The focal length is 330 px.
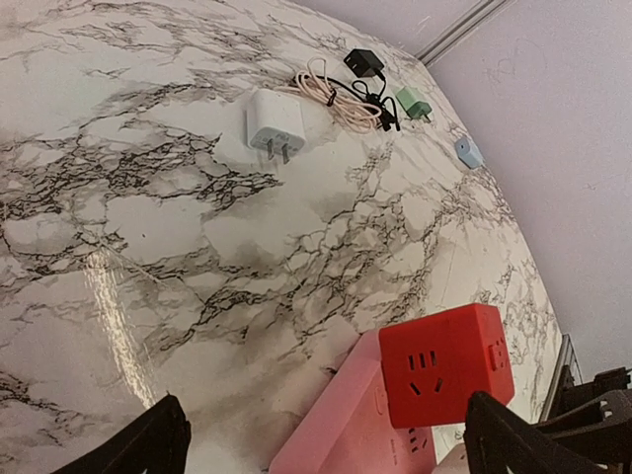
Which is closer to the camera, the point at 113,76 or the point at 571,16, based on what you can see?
the point at 113,76

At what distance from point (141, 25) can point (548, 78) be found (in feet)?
2.354

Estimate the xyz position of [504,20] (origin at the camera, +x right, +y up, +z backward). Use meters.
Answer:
(0.406, 0.499, -0.555)

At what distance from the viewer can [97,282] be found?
137 millimetres

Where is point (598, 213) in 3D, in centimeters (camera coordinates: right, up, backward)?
(55.7, 6.0, -51.2)

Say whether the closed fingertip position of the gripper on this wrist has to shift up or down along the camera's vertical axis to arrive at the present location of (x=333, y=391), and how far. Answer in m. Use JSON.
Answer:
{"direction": "down", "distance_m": 0.023}

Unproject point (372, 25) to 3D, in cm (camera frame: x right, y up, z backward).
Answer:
(9.6, 41.7, -54.1)

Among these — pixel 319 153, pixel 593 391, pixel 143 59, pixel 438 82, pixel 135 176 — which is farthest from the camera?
pixel 438 82

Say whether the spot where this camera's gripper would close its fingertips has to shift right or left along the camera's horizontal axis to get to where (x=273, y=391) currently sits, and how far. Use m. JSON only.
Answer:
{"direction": "left", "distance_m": 0.028}

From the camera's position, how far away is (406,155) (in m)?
0.389

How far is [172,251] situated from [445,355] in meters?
0.153

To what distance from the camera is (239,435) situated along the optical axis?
5.86 inches

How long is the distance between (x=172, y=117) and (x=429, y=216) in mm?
278

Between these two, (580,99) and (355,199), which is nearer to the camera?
(355,199)

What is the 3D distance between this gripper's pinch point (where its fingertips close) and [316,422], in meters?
0.059

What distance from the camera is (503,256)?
47.4 cm

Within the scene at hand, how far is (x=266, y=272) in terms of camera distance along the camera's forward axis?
0.664ft

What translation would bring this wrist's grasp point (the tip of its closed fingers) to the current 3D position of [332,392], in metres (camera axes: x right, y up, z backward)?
(0.004, -0.023, -0.067)

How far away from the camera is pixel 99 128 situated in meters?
0.165

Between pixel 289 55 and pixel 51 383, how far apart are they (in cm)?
36.1

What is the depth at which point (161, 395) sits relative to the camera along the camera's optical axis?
0.444 feet

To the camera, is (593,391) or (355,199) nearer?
(355,199)

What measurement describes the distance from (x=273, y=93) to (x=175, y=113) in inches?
2.99

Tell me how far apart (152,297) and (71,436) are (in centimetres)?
8.1

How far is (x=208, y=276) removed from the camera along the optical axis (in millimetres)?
177

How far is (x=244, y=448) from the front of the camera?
14.7cm

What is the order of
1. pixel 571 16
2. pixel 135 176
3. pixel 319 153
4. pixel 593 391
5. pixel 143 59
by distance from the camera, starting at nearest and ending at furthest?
1. pixel 135 176
2. pixel 143 59
3. pixel 319 153
4. pixel 593 391
5. pixel 571 16
